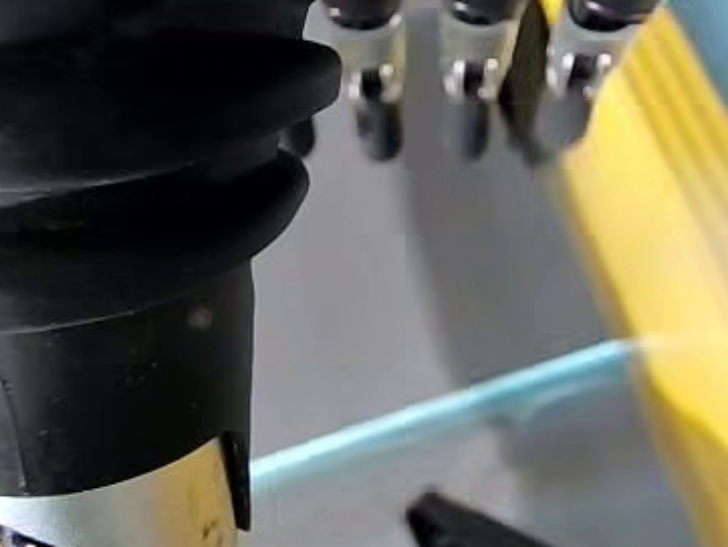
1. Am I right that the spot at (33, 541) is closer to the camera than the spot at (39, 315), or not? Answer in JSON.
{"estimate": false}
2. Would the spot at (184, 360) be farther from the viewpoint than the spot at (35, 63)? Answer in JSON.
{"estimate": true}
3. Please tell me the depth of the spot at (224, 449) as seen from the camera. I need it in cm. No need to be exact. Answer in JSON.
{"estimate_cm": 10}
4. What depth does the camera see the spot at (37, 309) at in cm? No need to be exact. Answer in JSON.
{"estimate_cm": 7}
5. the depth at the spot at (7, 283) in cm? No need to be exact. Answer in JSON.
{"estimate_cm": 6}
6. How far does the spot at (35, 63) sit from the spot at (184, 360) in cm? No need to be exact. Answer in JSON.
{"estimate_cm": 4}
